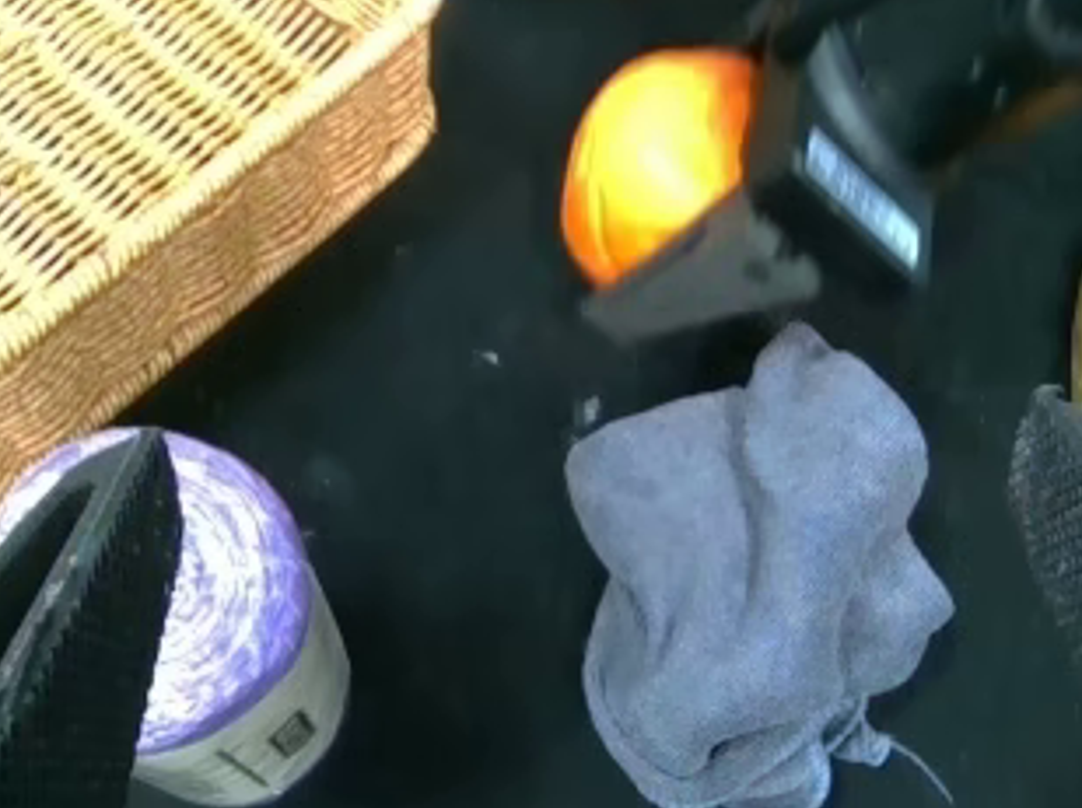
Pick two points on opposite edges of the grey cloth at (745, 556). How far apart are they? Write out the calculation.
True size: about 11.3 cm
Opposite edges: (665, 407), (856, 761)
Size in pixels = sqrt((856 - 665)^2 + (761 - 407)^2) = 402 px
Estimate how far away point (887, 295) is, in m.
0.269
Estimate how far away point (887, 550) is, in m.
0.294
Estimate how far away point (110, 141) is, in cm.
36.2
